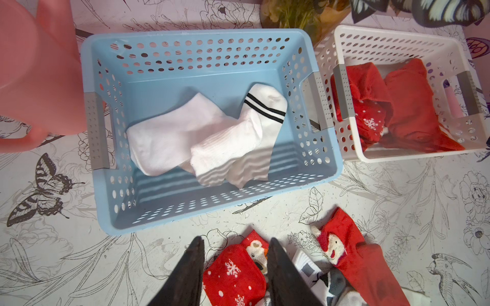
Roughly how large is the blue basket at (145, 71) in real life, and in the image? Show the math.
Physical size ≈ 28.7 cm
Edge pixels: (89, 136), (322, 109)
Size in the image = sqrt((322 - 89)^2 + (136 - 109)^2) = 235 px
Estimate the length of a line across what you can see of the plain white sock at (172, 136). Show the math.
Physical size ≈ 14.5 cm
Edge pixels: (131, 157), (222, 112)
Size in the image = sqrt((222 - 131)^2 + (157 - 112)^2) = 102 px
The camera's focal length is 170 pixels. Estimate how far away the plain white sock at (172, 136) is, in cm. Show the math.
Depth = focal length * physical size / size in the image = 170 * 14.5 / 102 = 24.2 cm
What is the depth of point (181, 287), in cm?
6.2
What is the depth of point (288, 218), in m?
0.296
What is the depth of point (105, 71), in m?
0.213
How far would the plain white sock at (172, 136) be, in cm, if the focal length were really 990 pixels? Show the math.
Depth = focal length * physical size / size in the image = 990 * 14.5 / 102 = 140.7 cm
